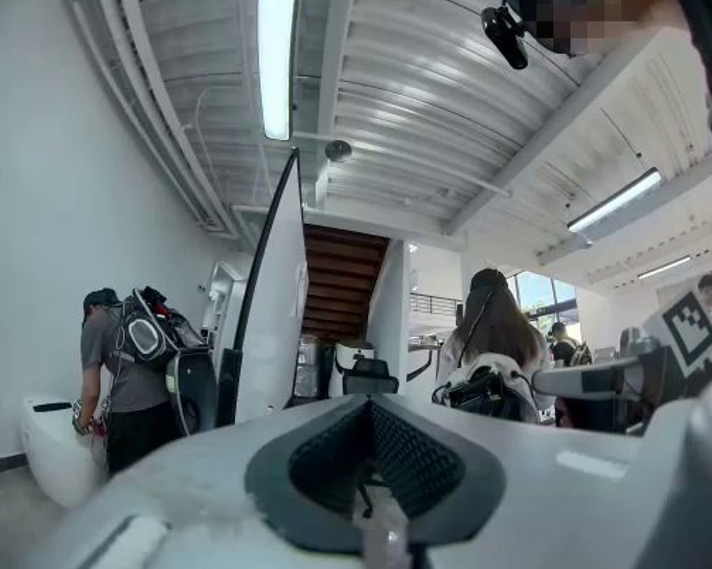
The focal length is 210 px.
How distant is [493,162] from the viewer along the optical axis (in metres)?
1.595

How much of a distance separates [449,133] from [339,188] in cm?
127.1

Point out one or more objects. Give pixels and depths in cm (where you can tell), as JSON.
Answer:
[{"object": "long tube light", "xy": [278, 46]}, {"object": "ceiling", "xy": [384, 88], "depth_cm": 120.0}]

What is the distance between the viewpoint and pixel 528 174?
1413mm

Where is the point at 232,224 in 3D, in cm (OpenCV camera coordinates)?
(-166.2, -81.3, 260.5)

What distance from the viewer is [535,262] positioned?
266.5cm

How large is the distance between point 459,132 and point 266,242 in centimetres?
181.0

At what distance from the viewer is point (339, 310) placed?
3.549 metres

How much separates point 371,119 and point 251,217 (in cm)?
191.1

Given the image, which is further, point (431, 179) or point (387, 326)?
point (387, 326)

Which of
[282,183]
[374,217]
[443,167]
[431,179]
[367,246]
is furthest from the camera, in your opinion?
[367,246]

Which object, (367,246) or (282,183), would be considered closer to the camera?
(282,183)

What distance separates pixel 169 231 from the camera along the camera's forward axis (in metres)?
2.065

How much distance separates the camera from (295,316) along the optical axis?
1156mm

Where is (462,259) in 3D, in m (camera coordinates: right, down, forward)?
(1.389, -0.327, 2.607)

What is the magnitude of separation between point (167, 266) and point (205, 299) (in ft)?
3.516

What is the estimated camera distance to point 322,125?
54.54 inches

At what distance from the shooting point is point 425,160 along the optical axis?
153.8 centimetres
